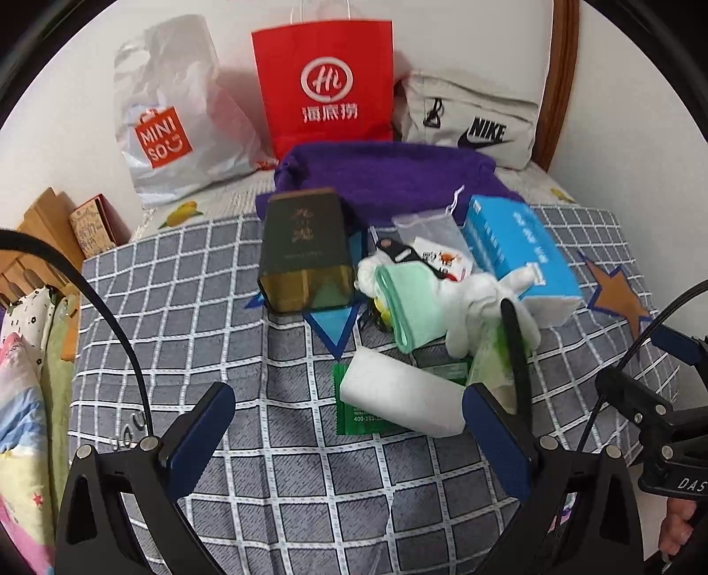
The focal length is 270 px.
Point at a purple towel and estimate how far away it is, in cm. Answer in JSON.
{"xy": [385, 177], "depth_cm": 39.8}
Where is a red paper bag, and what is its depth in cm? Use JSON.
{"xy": [328, 84], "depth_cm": 34.0}
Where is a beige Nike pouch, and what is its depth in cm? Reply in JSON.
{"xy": [469, 120], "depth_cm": 38.5}
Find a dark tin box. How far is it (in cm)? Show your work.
Position in the image: (305, 252)
Edge pixels: (260, 256), (349, 246)
Size in pixels = sqrt((349 - 260)^2 + (256 - 246)^2) = 90 px
Physical size: about 7.6 cm
Distance from the camera = focal length * physical size / size in pixels = 270 * 7.6 / 90 = 22.8 cm
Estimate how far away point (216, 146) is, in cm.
34.3
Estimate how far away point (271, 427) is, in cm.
18.4
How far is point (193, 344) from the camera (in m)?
0.237
